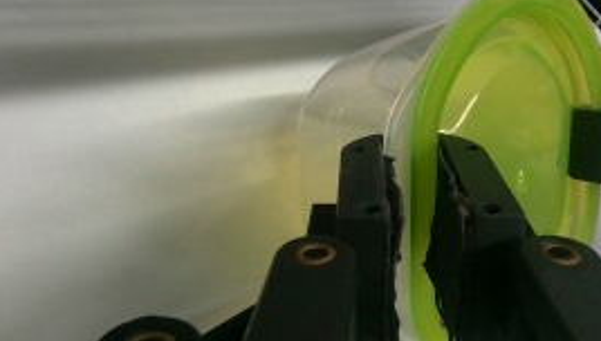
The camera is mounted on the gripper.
Input: Which of the two, the spot at pixel column 281, row 146 or the spot at pixel column 72, row 142, is further from the camera?
Output: spot at pixel column 281, row 146
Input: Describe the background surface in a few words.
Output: A plain, pale grey-white surface
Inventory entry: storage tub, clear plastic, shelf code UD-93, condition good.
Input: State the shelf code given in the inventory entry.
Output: The shelf code is UD-93.
Input: Determine whether the spot at pixel column 178, row 315 or the spot at pixel column 353, row 32 is closer to the camera.
Output: spot at pixel column 178, row 315
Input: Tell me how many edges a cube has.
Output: A cube has 12 edges.
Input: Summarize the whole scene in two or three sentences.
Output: A black two-jaw gripper is closing around the edge of a clear plastic container with a bright green rim. The container is tilted on its side against a pale, shadowed background.
Input: How far is the spot at pixel column 108, row 191 from me, looking through this camera, in cm? Number only.
Output: 14.8
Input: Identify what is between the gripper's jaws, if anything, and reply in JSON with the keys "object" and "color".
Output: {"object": "rim of a container", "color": "lime green"}
Input: Tell me the distance from the viewpoint to the lime-green lid located at column 514, row 104. [cm] Number only.
Output: 15.5
